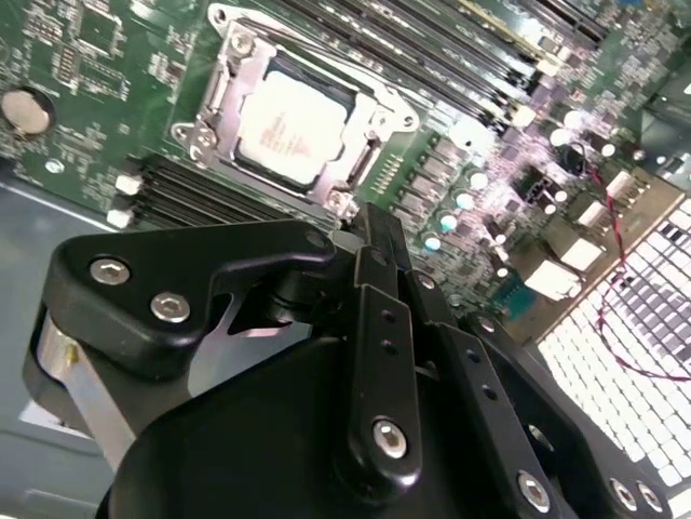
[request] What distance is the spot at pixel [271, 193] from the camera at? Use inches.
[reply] 8.7 in
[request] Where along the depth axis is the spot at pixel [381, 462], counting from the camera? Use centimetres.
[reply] 5.8 cm
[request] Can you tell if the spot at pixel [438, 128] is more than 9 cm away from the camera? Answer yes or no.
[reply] yes
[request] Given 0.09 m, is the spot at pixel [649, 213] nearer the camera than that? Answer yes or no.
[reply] no
